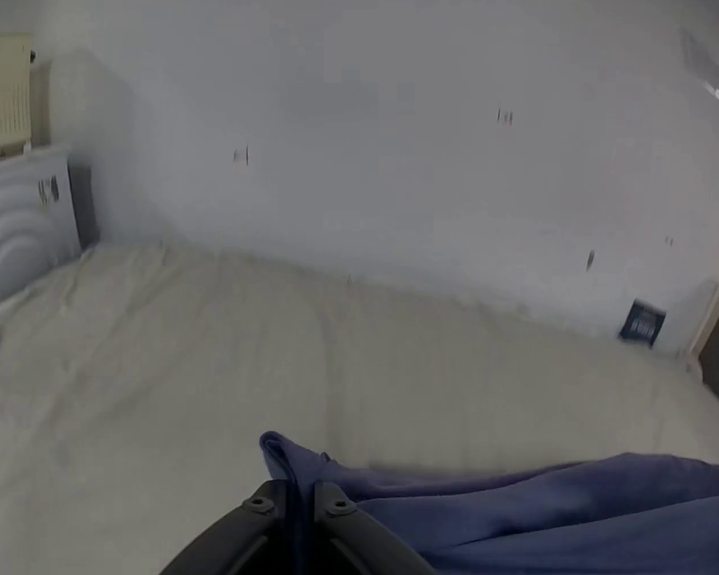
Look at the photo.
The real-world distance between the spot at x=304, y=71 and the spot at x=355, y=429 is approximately 30.6 inches.
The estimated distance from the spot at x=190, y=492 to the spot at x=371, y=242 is 27.9 inches.
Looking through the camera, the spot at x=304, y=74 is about 27.1 inches away.
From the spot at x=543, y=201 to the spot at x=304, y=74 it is 25.5 inches.
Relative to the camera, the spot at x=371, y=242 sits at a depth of 33.2 inches.
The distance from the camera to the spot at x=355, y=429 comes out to 13.7 inches.
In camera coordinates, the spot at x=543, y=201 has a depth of 29.0 inches.
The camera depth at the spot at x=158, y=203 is 34.0 inches.
